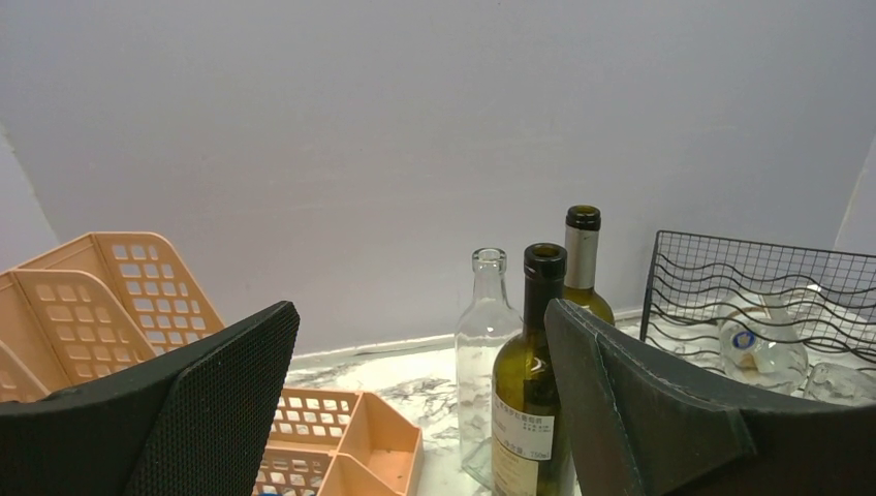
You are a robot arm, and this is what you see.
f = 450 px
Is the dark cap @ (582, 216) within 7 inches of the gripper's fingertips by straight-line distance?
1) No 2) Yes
1)
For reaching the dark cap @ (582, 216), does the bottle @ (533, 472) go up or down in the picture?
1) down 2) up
2)
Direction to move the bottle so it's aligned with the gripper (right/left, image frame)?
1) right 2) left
2)
